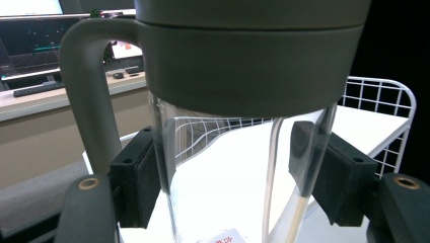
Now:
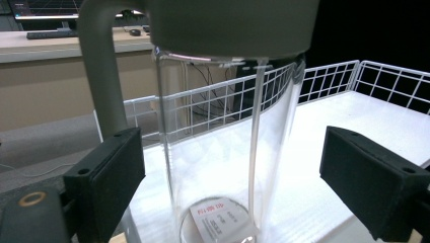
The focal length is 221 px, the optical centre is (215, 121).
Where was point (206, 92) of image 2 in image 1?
moved
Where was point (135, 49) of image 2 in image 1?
[117, 91]
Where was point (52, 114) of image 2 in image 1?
[43, 166]
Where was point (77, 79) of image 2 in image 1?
[66, 128]
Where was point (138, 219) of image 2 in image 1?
[129, 235]
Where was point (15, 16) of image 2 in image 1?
[1, 78]
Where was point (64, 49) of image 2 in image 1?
[51, 101]
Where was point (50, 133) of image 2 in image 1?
[42, 186]
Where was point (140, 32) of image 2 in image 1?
[123, 75]
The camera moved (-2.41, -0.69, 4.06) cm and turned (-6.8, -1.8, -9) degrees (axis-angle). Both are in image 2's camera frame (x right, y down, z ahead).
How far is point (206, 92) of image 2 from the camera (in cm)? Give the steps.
In image 1: it moved, so can't triangulate
Depth by eye ≈ 8.3 cm
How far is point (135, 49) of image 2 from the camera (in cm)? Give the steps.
In image 1: (117, 91)
Lens distortion: small
Without the rotation = (117, 91) rotated by (6.8, 1.8, 9) degrees = (131, 50)
Shift in x = 131 - 135 = -4 px, too small to triangulate
Depth by eye ≈ 130.1 cm
